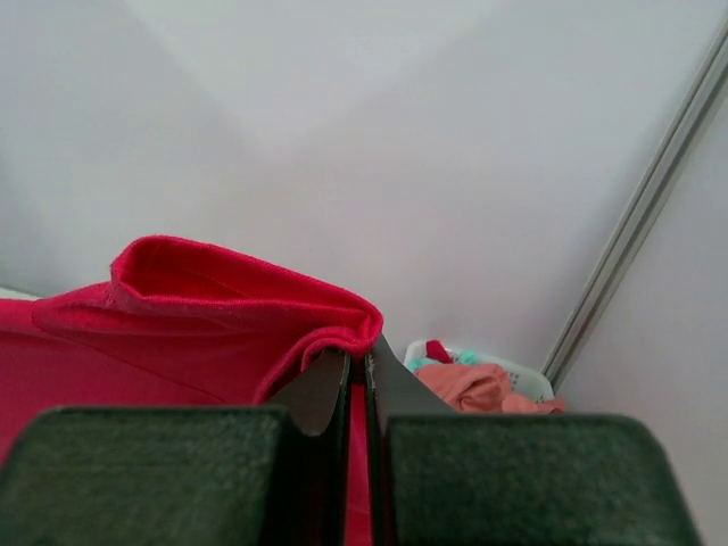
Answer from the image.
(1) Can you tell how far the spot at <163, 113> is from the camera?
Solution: 69.1 centimetres
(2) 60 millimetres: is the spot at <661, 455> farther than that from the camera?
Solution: nope
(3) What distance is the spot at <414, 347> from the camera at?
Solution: 81.2 centimetres
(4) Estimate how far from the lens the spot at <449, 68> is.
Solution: 59.5 centimetres
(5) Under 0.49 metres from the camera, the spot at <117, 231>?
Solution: nope
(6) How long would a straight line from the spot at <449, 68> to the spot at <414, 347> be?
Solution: 46.5 centimetres
